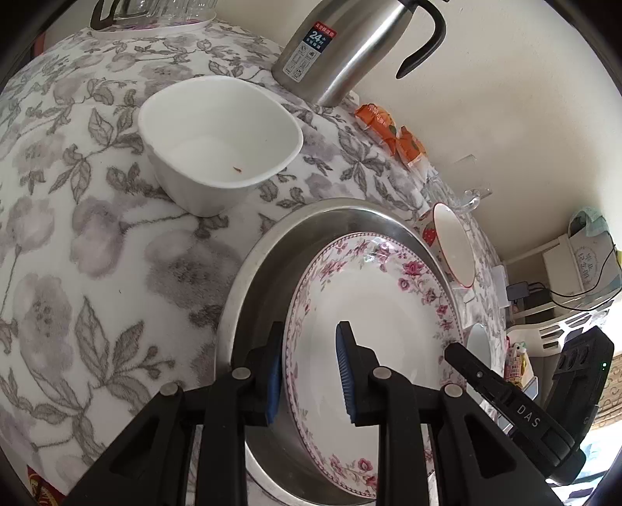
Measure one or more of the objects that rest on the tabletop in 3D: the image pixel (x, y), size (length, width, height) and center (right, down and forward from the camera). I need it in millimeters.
- white bowl: [209, 141], [112, 110, 61], [-74, -81, 157] mm

